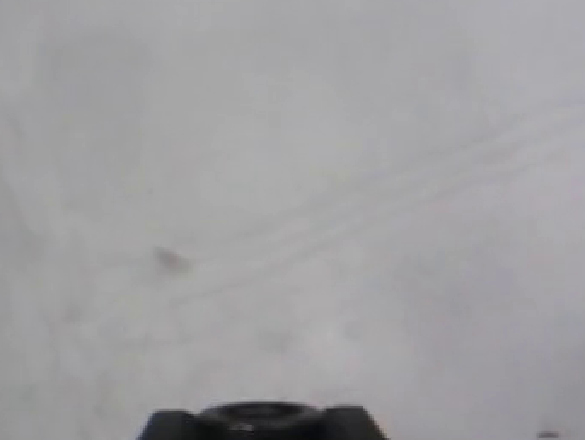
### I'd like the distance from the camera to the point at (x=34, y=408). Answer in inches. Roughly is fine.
9 in.

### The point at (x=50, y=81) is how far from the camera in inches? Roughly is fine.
9 in.

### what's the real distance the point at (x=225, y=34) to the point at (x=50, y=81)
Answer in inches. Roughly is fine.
2 in.

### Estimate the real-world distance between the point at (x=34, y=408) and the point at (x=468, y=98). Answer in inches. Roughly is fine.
6 in.

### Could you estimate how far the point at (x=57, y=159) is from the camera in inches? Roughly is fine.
9 in.

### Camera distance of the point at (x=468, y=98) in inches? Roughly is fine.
9 in.

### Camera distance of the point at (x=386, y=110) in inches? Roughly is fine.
9 in.

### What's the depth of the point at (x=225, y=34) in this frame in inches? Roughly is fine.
9 in.

